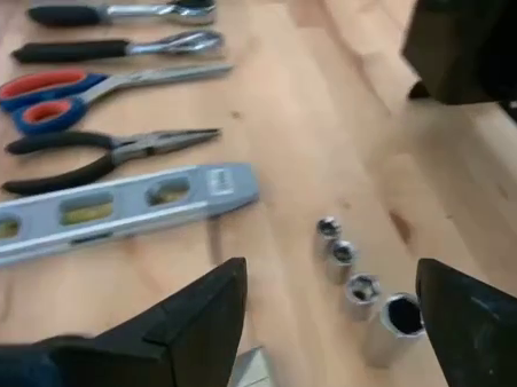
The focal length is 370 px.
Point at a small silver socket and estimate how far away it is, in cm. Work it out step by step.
Location: (361, 295)
Opposite edges: (343, 289), (373, 303)
Span in the image = sqrt((373 - 343)**2 + (303 - 289)**2) = 33 px
Physical span ~ 1.8 cm
Depth = focal length * physical span / span in the image = 370 * 1.8 / 33 = 20.2 cm
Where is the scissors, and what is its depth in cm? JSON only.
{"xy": [46, 97], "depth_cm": 31.6}
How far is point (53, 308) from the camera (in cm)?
21.5
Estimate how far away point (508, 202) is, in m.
0.289
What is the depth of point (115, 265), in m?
0.234
